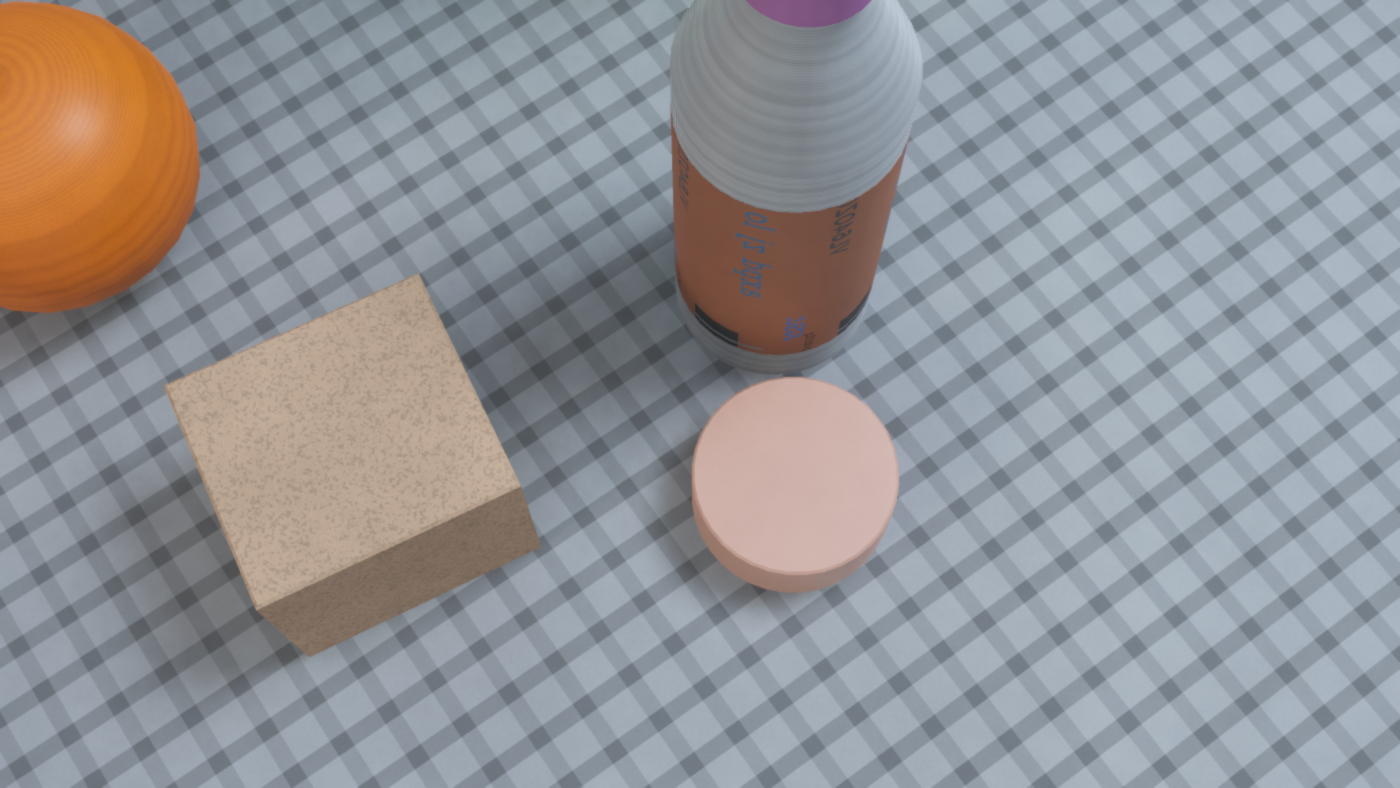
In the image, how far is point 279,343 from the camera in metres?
0.394

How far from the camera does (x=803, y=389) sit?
1.406 ft

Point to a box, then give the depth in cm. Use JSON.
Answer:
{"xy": [353, 467], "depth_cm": 38.3}

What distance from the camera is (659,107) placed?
18.90 inches

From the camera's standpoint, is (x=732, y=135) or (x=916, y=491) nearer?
(x=732, y=135)

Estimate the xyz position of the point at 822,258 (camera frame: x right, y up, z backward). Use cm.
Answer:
(2.8, 3.1, -38.4)

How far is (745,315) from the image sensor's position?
0.416m

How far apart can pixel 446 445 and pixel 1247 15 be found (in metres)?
0.275

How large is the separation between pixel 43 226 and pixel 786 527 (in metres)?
0.196

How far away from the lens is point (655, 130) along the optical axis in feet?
1.567

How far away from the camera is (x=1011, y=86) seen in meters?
0.483

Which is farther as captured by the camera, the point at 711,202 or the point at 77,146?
the point at 77,146

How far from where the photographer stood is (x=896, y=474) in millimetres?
421

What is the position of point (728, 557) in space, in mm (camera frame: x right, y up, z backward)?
(7, -42, -421)

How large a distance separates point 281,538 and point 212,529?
6.8cm

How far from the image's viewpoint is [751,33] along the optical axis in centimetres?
32.2

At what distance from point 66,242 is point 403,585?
118 mm

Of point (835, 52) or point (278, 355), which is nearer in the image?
point (835, 52)
